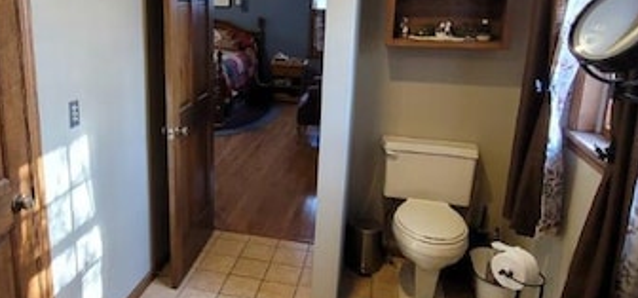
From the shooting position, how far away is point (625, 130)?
1.70m

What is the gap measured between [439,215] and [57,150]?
1946 mm

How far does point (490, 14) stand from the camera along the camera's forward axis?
298 cm

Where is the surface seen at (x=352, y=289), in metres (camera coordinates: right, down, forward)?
(0.15, 0.79, 2.96)

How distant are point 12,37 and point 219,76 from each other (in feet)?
15.1

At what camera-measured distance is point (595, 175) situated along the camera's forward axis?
7.16 ft

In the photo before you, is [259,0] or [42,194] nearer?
[42,194]

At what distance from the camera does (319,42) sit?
7.51 m

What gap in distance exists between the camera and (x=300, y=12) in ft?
24.6

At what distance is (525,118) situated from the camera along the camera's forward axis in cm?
264

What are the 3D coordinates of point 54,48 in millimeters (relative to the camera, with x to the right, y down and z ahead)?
(-972, -367, 1657)

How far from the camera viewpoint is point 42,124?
1.64 metres

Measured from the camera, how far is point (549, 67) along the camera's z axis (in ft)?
8.16

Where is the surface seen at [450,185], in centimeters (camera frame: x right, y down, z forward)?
(70, 19, 303)

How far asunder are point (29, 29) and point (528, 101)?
2.23 meters

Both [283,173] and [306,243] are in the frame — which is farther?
[283,173]

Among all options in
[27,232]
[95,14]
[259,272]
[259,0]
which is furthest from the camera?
[259,0]

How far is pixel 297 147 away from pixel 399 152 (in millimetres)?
2486

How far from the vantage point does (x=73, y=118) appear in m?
1.83

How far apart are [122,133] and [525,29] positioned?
2203mm

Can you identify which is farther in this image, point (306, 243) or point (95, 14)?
point (306, 243)

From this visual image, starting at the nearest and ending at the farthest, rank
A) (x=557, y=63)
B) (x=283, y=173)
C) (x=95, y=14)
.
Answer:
(x=95, y=14) → (x=557, y=63) → (x=283, y=173)

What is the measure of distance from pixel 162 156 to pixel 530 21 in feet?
6.94
